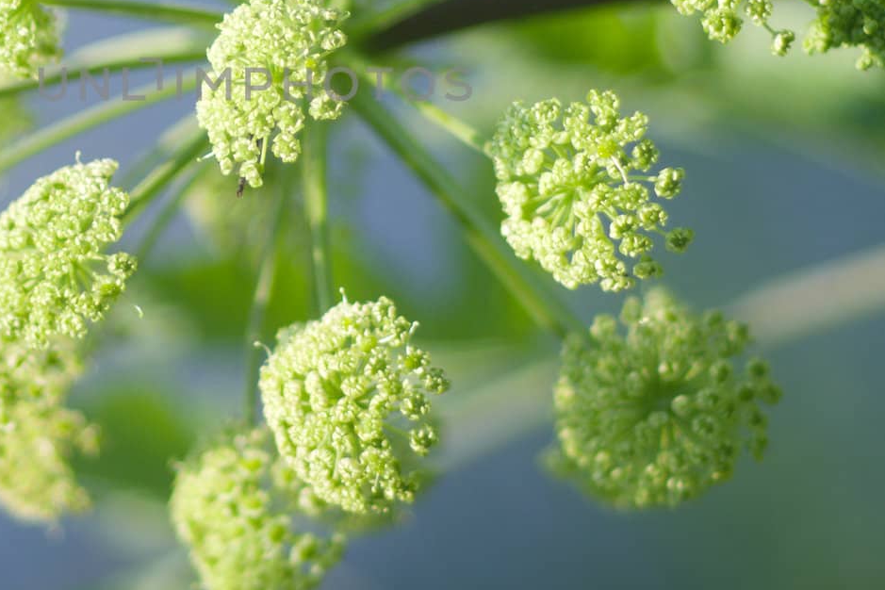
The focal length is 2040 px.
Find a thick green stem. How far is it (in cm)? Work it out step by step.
Position in the image: (467, 217)
Edge pixels: (358, 93), (565, 332)
Size in the image = sqrt((565 - 358)^2 + (332 - 93)^2) = 316 px
Physical size ≈ 3.2 cm
Distance from the camera = focal length * physical size / size in the image = 2040 * 3.2 / 316 = 20.7 cm
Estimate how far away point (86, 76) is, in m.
0.226
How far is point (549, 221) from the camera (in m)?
0.182
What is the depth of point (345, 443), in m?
0.185
